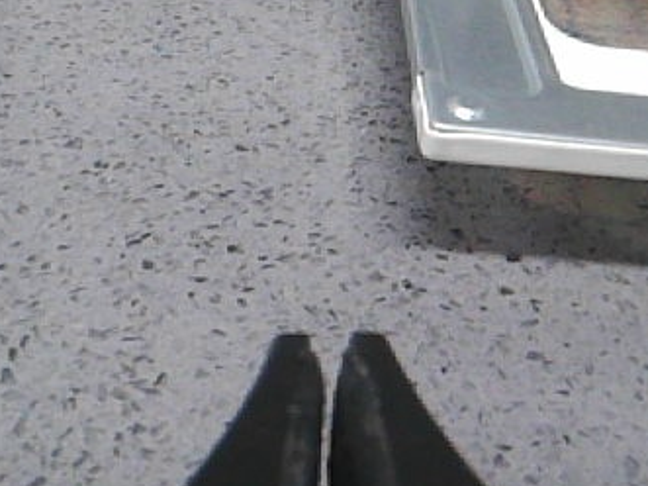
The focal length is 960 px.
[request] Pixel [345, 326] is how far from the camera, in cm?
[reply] About 18.5 cm
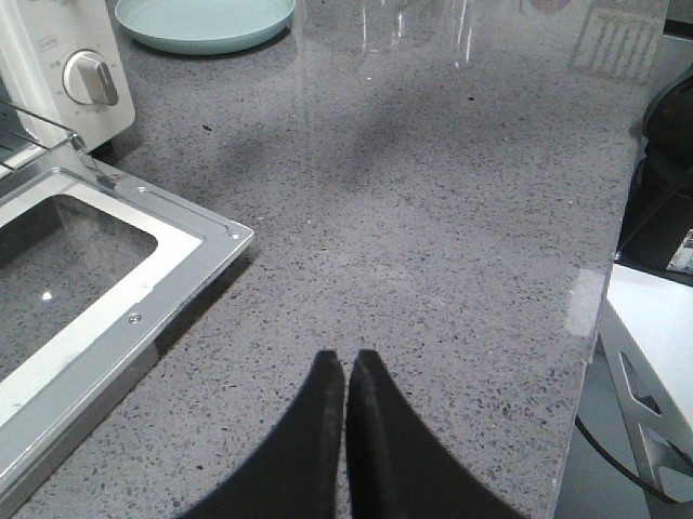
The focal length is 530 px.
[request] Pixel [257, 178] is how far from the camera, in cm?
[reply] About 41.5 cm
